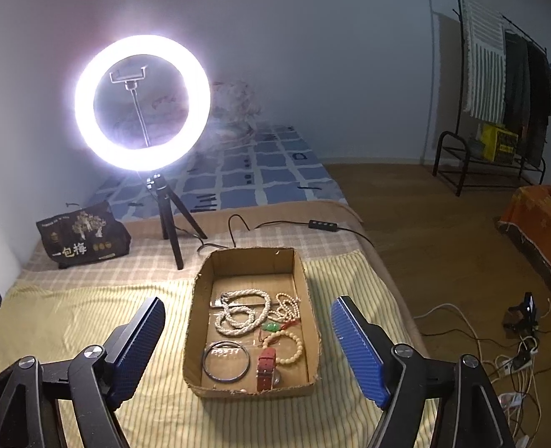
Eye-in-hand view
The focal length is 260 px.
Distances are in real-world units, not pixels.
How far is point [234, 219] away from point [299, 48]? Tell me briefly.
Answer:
Around 135 centimeters, point to point.
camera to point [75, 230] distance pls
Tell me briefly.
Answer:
It's about 48 centimeters away.
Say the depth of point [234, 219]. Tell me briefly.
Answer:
Maybe 67 centimeters.
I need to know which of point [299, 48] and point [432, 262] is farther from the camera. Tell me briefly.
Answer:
The farther one is point [299, 48].
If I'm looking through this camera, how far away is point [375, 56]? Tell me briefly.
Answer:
Maybe 141 centimeters.
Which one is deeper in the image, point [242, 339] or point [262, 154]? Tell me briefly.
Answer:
I think point [262, 154].
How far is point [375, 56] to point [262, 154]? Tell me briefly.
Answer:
My estimate is 119 centimeters.
